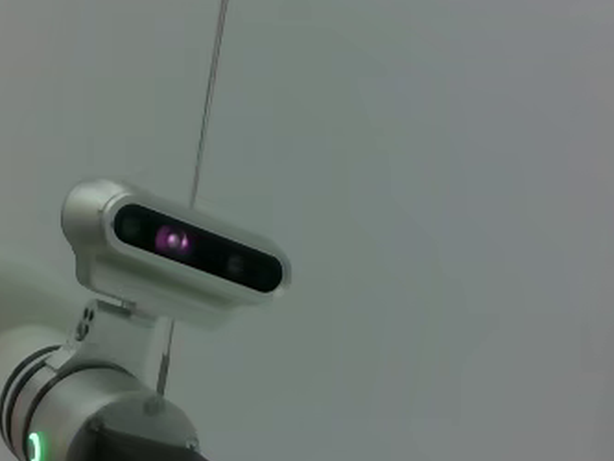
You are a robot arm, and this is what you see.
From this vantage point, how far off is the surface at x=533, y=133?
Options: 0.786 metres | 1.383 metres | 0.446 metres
0.786 metres
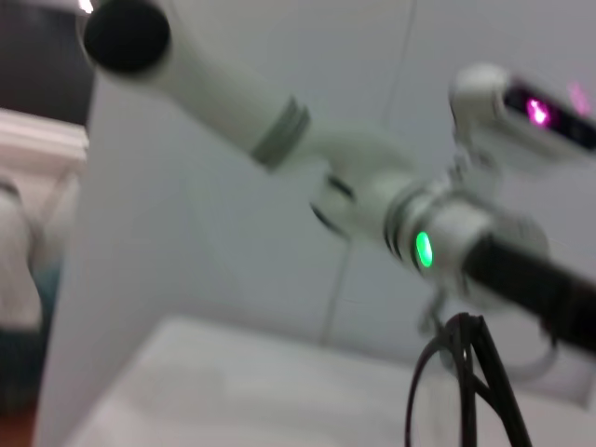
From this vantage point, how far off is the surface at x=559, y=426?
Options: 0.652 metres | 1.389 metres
0.652 metres
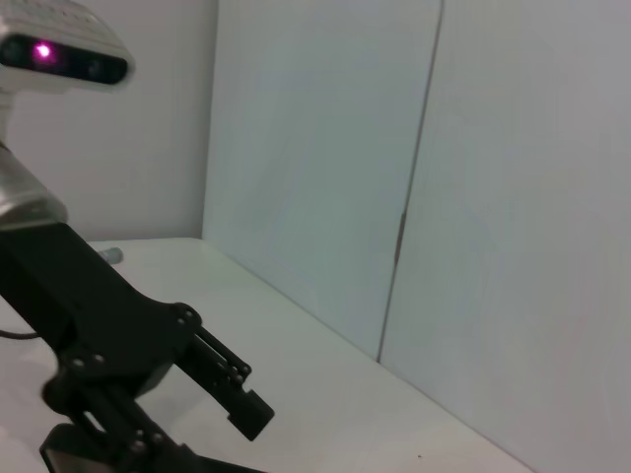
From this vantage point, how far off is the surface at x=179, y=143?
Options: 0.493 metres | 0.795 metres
0.795 metres
